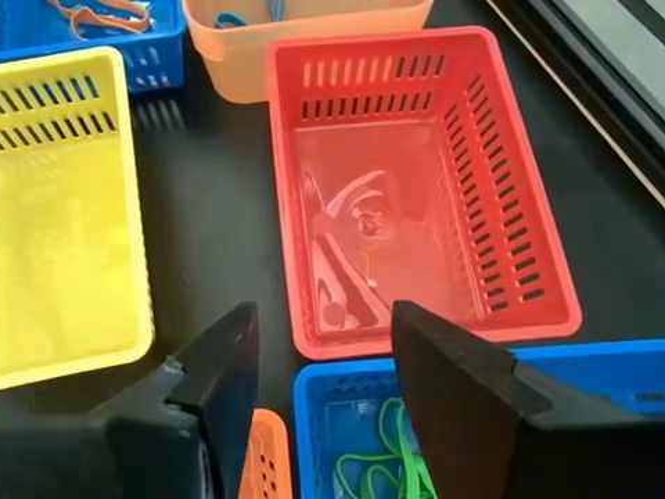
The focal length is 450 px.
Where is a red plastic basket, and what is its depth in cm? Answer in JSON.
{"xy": [419, 223], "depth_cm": 24.7}
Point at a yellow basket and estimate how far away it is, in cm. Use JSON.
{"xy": [6, 304], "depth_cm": 23.1}
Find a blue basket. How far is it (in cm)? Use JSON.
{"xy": [18, 32], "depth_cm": 26.5}
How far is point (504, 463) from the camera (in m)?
0.06
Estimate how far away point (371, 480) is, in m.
0.20
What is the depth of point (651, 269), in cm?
24.2
